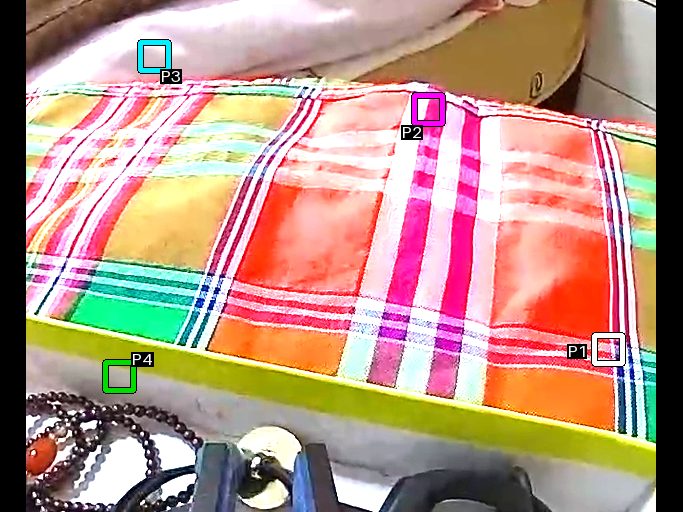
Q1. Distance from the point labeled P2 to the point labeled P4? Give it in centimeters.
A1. 16.5 cm

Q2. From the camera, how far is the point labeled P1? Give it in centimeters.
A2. 16.9 cm

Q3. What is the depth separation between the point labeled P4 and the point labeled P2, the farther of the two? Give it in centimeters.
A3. 9.6 cm

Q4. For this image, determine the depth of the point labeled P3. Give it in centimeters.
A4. 44.1 cm

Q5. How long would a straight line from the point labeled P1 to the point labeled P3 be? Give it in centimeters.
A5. 40.5 cm

